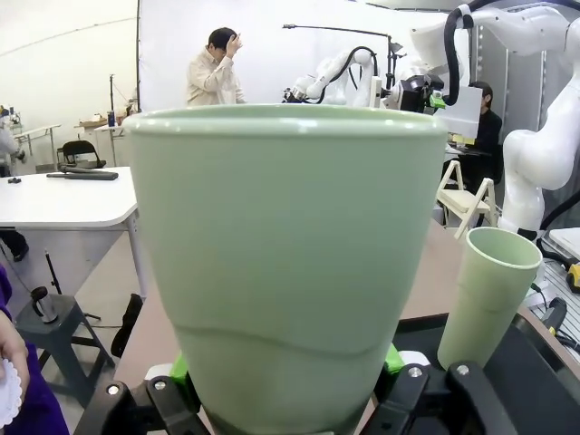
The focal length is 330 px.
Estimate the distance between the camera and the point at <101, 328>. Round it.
It's 156 cm away.
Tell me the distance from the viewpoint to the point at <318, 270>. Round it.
Its depth is about 6 cm.
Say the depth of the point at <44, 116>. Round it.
Close to 380 cm.
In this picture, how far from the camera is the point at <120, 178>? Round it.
I'd estimate 108 cm.
